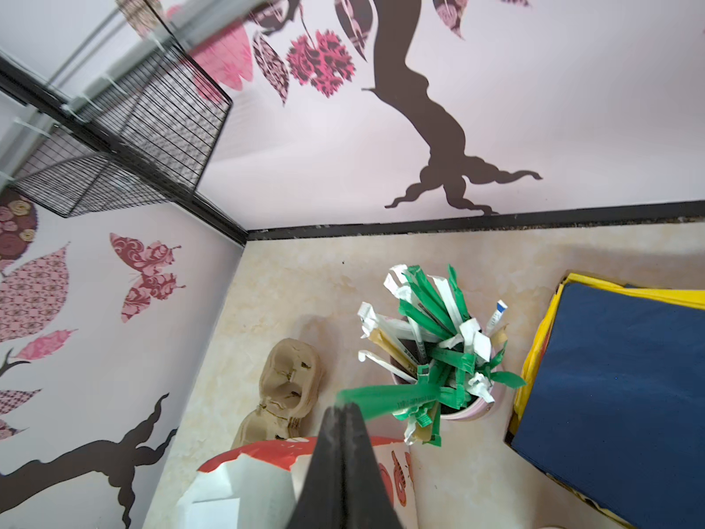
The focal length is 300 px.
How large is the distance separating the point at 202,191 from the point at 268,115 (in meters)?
0.346

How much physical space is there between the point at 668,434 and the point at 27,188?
34.65 inches

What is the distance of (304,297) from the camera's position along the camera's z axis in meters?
0.623

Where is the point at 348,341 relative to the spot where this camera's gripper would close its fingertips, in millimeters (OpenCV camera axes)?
(-4, 81, 437)

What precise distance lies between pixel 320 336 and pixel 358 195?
0.263m

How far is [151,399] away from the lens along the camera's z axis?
0.660m

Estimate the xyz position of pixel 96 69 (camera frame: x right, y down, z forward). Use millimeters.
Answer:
(-379, -271, 413)

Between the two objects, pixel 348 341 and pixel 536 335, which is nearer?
pixel 536 335

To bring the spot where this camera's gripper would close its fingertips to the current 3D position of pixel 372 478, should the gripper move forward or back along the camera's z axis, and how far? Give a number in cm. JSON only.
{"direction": "back", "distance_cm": 3.0}

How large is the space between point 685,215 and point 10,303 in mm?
1002

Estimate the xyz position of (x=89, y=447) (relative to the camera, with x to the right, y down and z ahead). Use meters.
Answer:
(-0.509, 0.331, 0.570)

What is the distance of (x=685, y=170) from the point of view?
0.377m

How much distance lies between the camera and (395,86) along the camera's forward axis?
364mm

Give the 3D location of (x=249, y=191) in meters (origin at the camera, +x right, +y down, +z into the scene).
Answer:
(-0.233, -0.156, 0.650)

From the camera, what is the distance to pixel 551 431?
1.066 ft

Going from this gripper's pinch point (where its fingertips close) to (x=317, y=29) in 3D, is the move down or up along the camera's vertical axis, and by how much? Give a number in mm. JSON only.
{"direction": "up", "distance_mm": 294}

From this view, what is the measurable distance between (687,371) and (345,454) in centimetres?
39.5

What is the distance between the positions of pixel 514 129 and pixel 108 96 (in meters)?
0.595

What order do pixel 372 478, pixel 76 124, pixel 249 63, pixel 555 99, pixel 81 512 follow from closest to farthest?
pixel 372 478 → pixel 555 99 → pixel 249 63 → pixel 76 124 → pixel 81 512

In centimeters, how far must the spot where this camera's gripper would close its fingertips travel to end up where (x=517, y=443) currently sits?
32.1

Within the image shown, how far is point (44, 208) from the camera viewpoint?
0.497 meters

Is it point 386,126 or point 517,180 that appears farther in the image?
point 517,180

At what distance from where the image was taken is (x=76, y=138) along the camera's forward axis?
0.513 meters

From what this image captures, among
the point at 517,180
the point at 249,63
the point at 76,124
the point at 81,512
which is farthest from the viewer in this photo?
the point at 81,512

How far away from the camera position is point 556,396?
0.339 meters

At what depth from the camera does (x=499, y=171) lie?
0.450m
